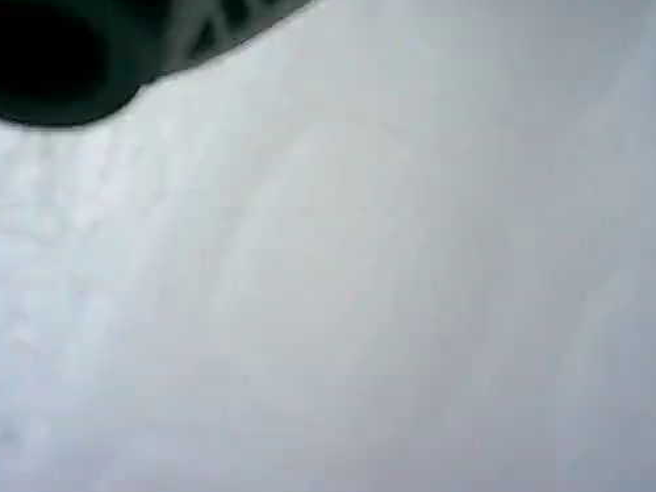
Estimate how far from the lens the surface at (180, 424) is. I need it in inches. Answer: 10.5 inches.
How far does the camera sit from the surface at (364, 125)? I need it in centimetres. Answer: 25.2 centimetres.
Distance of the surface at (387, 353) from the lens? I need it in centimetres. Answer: 26.8 centimetres.
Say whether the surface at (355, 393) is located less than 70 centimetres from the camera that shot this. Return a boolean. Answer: True
